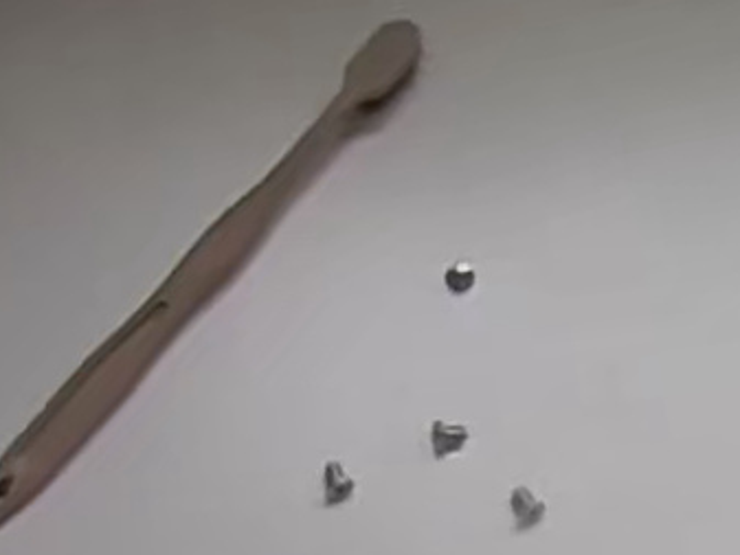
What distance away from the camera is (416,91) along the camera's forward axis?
17.03 inches

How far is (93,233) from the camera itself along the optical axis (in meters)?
0.421

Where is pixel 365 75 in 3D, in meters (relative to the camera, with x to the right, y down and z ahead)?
(-0.002, -0.055, 0.428)

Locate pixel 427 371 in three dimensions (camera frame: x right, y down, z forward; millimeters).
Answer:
(14, 24, 403)

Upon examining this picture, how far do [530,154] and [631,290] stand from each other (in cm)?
4.6

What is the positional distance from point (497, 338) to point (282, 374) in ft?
0.187

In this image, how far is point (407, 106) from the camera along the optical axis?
1.414 feet

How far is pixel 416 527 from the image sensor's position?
38.8 cm

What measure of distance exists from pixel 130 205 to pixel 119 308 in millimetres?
32

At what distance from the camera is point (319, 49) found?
1.465 ft

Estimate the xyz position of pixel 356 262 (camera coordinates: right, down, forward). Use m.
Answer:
(-0.004, -0.004, 0.412)

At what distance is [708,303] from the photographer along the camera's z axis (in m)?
0.426

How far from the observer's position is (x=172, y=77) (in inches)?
17.41

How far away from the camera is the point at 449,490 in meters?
0.392

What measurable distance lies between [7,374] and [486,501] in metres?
0.126

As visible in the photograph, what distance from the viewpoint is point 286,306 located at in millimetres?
406

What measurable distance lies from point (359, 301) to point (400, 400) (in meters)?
0.029

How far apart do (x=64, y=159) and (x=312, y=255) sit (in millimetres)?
77
